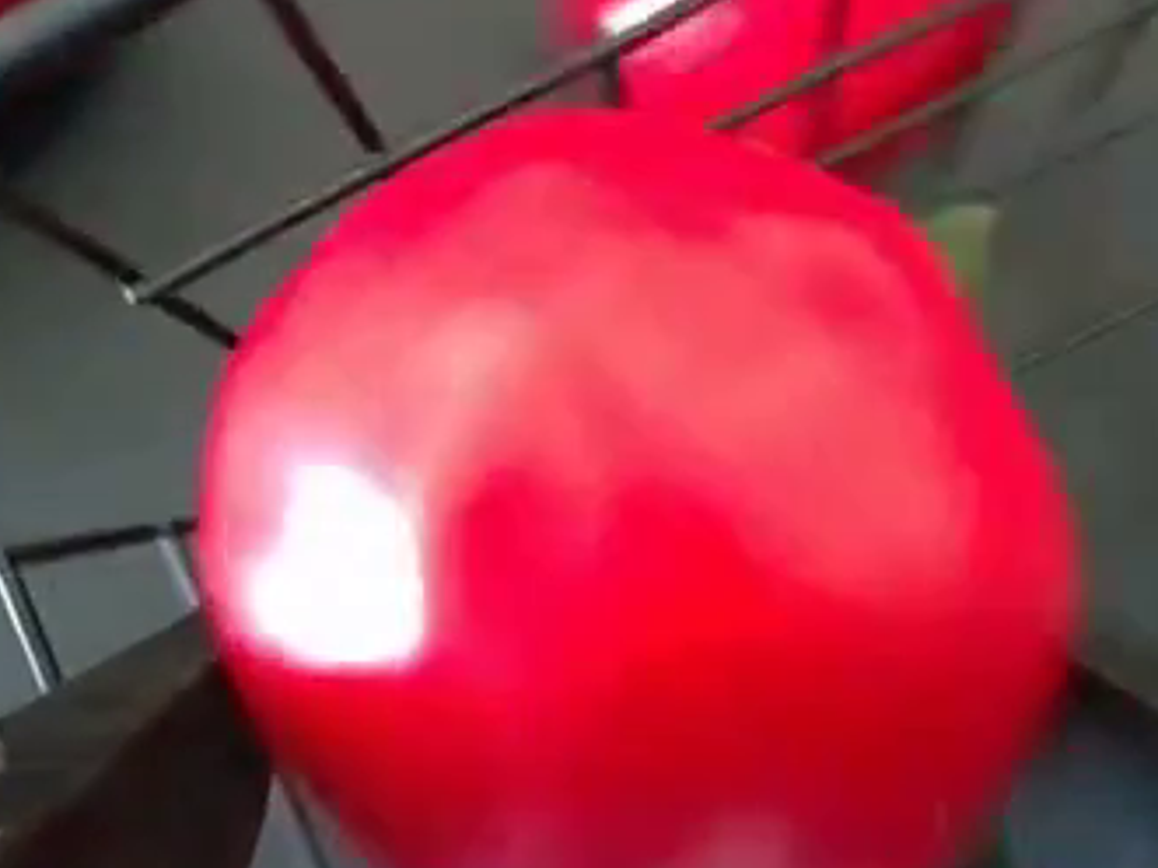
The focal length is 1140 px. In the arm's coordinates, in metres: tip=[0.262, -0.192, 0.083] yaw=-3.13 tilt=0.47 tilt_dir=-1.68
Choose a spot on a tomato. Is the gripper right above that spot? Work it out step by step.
Tomato: pixel (634, 526)
Spot straight below the gripper: (621, 632)
Gap right in the image ~ -0.005 m
Gap up in the image ~ 0.009 m
Image right, in the arm's axes = (cos(yaw), sin(yaw)) = (cos(-3.13), sin(-3.13)) = (-1.000, -0.012)
Image up, in the arm's axes = (-sin(yaw), cos(yaw)) = (0.012, -1.000)
Move = gap right * image right + gap up * image up = -0.005 * (-1.000, -0.012) + 0.009 * (0.012, -1.000) = (0.005, -0.009) m
New position = tip + move = (0.262, -0.192) + (0.005, -0.009) = (0.267, -0.201) m
Distance to move = sqrt(0.005**2 + (-0.009)**2) = 0.010 m
Lined up (within 0.02 m)? 0.010 < 0.02, so yes
